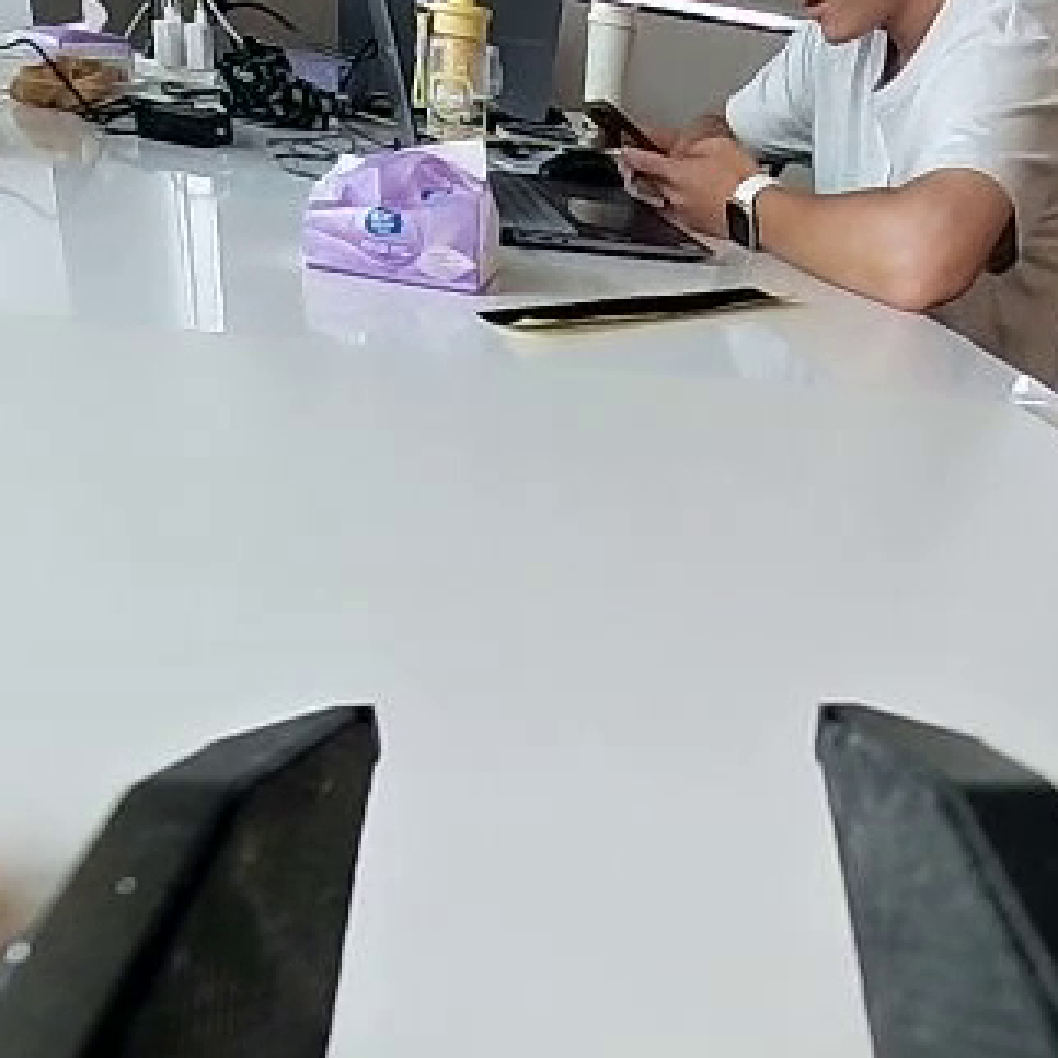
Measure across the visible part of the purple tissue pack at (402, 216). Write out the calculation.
Actual span ≈ 11.9 cm
Endpoints: (307, 216), (497, 216)
Span in pixels = 497 − 307 = 190 px
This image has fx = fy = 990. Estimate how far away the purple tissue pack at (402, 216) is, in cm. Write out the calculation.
Depth = focal length × actual span / span in pixels = 990 × 11.9 / 190 = 62.0 cm
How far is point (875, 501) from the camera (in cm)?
42.8
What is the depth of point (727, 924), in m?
0.213
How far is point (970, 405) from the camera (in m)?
0.566
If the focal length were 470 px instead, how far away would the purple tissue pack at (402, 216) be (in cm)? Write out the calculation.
Depth = focal length × actual span / span in pixels = 470 × 11.9 / 190 = 29.4 cm
